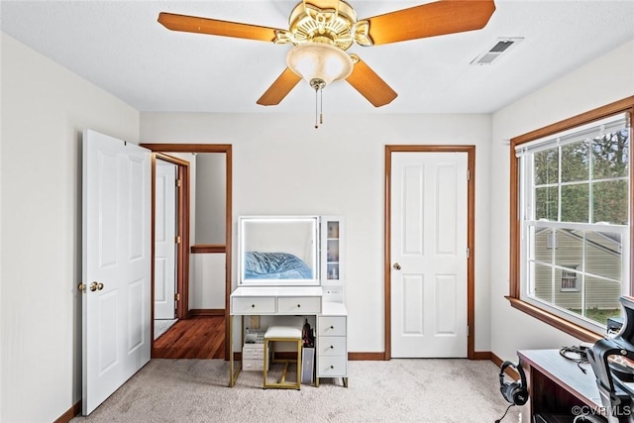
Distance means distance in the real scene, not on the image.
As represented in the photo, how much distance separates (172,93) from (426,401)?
3.12 metres

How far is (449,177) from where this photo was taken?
10.7 feet

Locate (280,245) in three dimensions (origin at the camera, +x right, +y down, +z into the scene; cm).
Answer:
(-35, 32, 322)

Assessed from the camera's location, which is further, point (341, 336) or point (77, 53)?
point (341, 336)

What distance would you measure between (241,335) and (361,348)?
116 cm

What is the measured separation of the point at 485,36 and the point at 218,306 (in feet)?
13.9

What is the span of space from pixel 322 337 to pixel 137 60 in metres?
2.43

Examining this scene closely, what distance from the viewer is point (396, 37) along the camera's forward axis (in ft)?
4.26

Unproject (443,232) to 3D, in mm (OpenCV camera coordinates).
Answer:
(1226, 202, 3252)

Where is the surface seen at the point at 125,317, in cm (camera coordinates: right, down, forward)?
(-161, 89, 282)

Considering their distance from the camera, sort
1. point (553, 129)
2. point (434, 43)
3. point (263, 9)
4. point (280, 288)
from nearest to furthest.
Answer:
point (263, 9), point (434, 43), point (553, 129), point (280, 288)

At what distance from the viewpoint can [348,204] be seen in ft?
10.7

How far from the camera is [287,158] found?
10.6 ft

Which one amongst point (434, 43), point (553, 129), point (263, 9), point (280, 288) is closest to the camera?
point (263, 9)

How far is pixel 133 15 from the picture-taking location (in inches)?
63.7

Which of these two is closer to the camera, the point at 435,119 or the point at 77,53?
the point at 77,53

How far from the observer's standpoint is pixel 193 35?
1.81 m

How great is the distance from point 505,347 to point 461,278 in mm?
678

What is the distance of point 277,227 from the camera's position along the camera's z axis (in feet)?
10.5

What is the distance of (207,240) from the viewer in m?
4.72

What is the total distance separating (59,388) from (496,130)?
13.2ft

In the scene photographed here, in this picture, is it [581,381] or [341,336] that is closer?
[581,381]

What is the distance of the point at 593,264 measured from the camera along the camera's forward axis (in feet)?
7.06
